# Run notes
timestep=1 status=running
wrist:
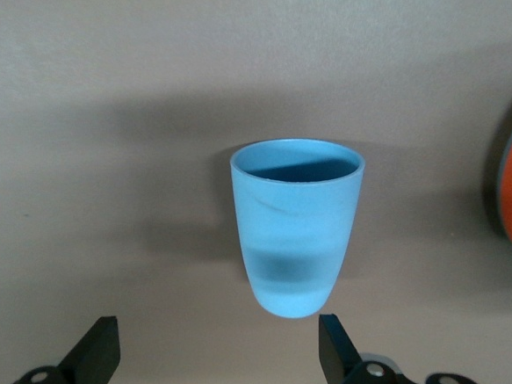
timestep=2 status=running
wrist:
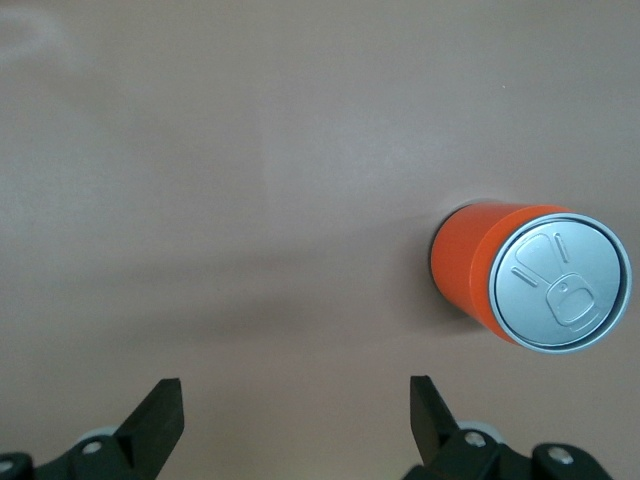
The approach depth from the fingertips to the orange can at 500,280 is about 0.273m.
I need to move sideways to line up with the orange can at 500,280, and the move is 0.216m to the right.
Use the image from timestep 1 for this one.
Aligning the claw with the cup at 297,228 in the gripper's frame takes 0.042m to the right and 0.040m up.
